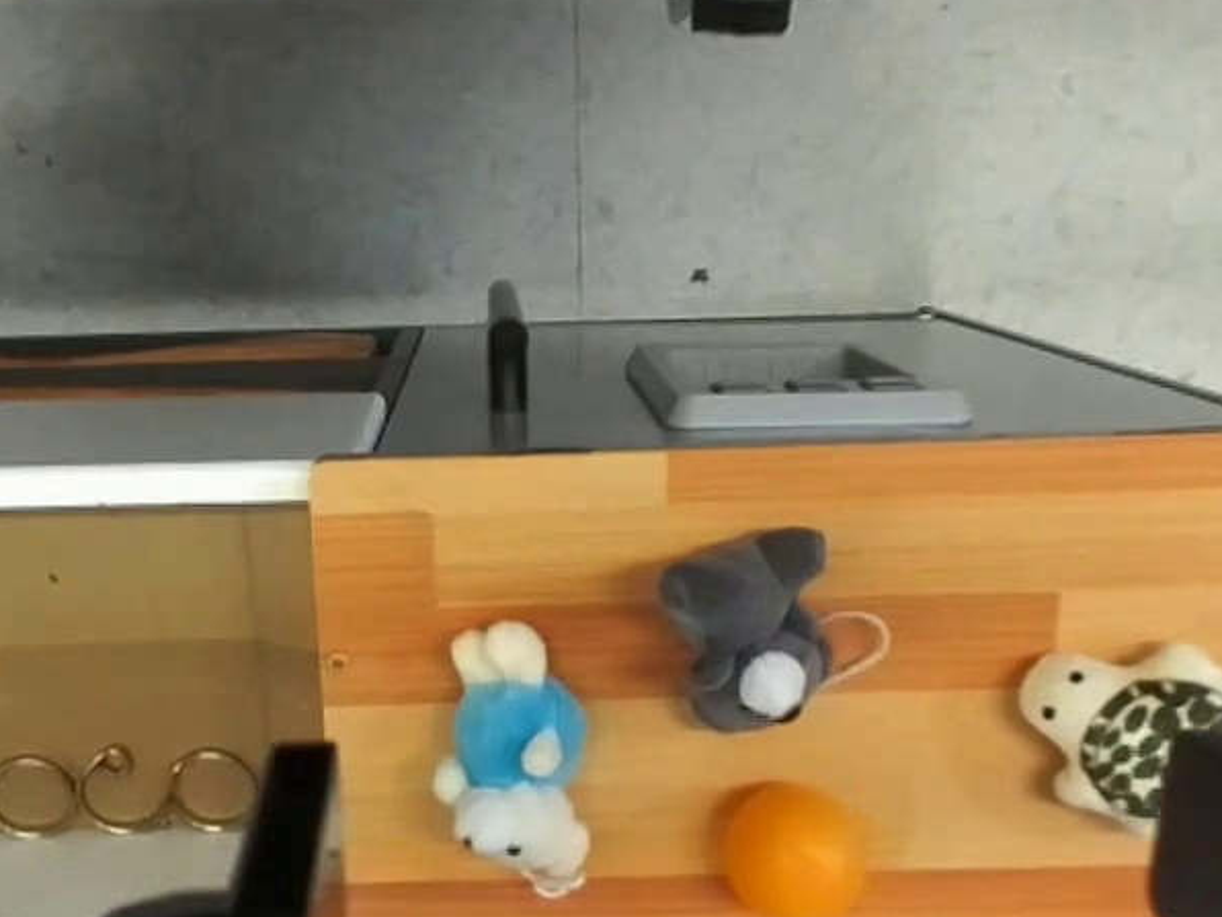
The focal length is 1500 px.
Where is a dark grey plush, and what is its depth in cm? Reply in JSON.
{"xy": [745, 624], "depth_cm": 42.2}
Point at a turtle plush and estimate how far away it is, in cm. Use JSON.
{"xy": [1128, 721], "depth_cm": 43.8}
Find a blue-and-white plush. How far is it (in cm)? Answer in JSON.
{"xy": [517, 735], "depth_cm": 43.8}
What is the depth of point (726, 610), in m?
0.420
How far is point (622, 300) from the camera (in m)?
1.060
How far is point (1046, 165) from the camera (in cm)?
103.6
